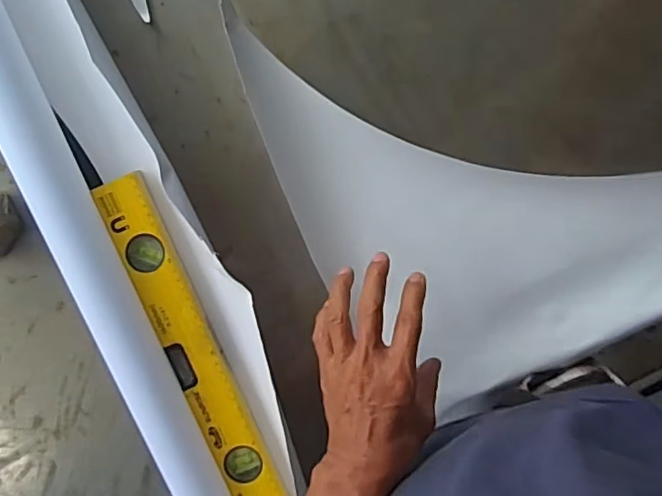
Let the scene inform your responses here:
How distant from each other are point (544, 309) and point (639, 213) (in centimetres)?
13.0

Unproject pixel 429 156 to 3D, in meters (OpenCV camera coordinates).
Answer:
(0.093, -0.091, 0.567)

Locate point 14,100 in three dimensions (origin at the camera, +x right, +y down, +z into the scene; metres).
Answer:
(-0.288, -0.134, 0.470)

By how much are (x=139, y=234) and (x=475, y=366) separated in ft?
1.15

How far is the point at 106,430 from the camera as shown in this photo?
587mm

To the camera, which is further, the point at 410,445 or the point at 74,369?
the point at 74,369

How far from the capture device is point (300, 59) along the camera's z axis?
0.54m

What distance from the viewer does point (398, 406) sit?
457 mm

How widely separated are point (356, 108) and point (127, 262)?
26.8 centimetres

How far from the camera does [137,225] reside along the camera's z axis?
0.53 metres

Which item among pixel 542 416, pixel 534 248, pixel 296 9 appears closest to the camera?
pixel 542 416

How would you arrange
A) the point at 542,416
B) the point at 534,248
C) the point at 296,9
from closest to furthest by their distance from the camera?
1. the point at 542,416
2. the point at 296,9
3. the point at 534,248

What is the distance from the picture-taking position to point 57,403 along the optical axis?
57.0 cm

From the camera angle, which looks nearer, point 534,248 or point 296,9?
point 296,9

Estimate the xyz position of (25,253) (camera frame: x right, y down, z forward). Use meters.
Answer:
(-0.314, 0.006, 0.545)

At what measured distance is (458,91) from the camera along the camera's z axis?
0.57m

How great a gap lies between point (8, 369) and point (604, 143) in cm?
63.6

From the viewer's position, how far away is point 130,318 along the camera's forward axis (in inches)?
20.94

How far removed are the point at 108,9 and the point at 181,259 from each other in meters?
0.26

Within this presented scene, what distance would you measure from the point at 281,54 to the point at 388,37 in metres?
0.11

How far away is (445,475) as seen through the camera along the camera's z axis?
0.42 metres

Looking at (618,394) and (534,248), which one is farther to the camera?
(534,248)

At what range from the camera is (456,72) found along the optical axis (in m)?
0.56
